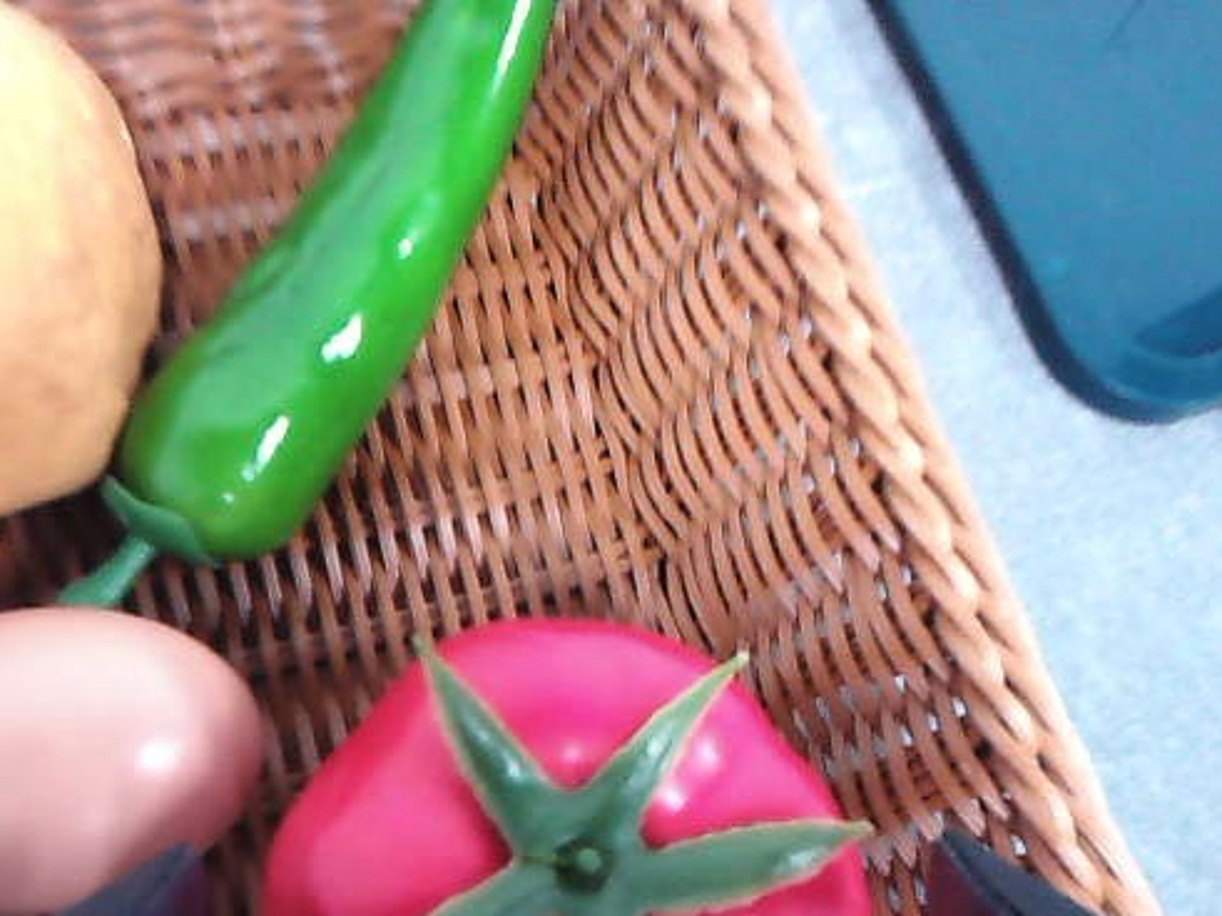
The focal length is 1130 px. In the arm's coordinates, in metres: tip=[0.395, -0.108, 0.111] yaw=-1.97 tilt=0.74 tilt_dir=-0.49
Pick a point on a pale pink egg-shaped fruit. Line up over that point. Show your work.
Pale pink egg-shaped fruit: at (23, 752)
Where the gripper would land: (577, 874)
Error right in the picture ≈ -0.073 m
Error up in the picture ≈ 0.020 m
Picture right, in the arm's axes = (cos(yaw), sin(yaw)) = (cos(-1.97), sin(-1.97)) = (-0.389, -0.921)
Picture up, in the arm's axes = (-sin(yaw), cos(yaw)) = (0.921, -0.389)
Move = error right × picture right + error up × picture up = -0.073 × (-0.389, -0.921) + 0.020 × (0.921, -0.389) = (0.047, 0.059) m
New position = tip + move = (0.395, -0.108) + (0.047, 0.059) = (0.442, -0.049) m
Distance to move = √(0.047² + 0.059²) = 0.075 m
Lined up before moving (within 0.02 m)? 0.075 ≥ 0.02, so no
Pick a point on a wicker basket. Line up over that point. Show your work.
Wicker basket: at (660, 421)
Where the gripper would land: (577, 874)
Error right in the picture ≈ 0.020 m
Error up in the picture ≈ 0.090 m
Picture right, in the arm's axes = (cos(yaw), sin(yaw)) = (cos(-1.97), sin(-1.97)) = (-0.389, -0.921)
Picture up, in the arm's axes = (-sin(yaw), cos(yaw)) = (0.921, -0.389)
Move = error right × picture right + error up × picture up = 0.020 × (-0.389, -0.921) + 0.090 × (0.921, -0.389) = (0.075, -0.053) m
New position = tip + move = (0.395, -0.108) + (0.075, -0.053) = (0.470, -0.161) m
Distance to move = √(0.075² + (-0.053)²) = 0.092 m
Lined up before moving (within 0.02 m)? 0.092 ≥ 0.02, so no
